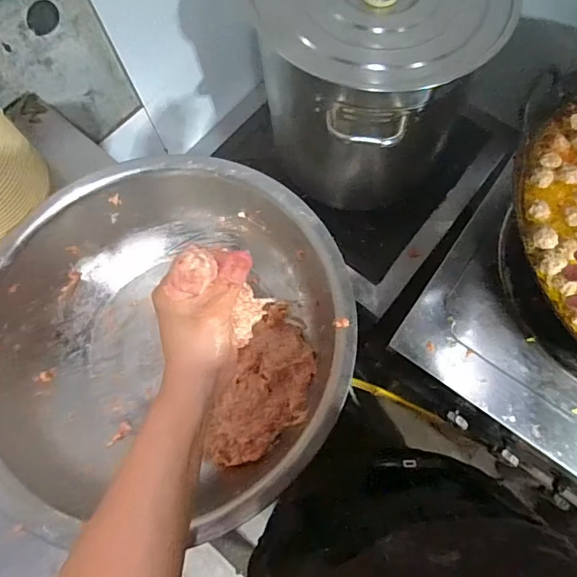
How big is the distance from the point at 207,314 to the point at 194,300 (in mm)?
14

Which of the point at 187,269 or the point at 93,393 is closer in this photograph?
the point at 187,269

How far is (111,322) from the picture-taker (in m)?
0.59

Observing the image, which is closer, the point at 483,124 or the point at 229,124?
the point at 483,124

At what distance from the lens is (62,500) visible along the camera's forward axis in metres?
0.48

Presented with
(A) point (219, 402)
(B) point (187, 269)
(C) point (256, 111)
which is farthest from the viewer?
(C) point (256, 111)

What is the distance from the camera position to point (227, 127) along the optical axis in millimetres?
1071

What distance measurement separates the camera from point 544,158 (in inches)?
21.84

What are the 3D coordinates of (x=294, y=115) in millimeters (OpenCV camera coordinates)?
(11, -313, 823)

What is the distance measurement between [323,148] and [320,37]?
0.20 metres

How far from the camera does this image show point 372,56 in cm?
71.4

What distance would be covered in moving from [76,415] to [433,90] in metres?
0.62

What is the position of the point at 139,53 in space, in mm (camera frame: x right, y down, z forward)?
(-254, -403, 787)

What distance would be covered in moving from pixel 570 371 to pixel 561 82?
0.38 metres

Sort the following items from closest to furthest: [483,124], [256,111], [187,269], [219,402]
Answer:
[187,269], [219,402], [483,124], [256,111]

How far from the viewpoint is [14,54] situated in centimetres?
64.1

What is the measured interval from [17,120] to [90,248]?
0.27 m

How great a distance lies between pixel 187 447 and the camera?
1.102ft

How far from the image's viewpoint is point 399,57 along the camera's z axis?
2.307 ft

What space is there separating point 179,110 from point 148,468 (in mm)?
816

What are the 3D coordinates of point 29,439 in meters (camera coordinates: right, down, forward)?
(-0.253, 0.146, 0.492)

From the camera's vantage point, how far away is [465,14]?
643mm
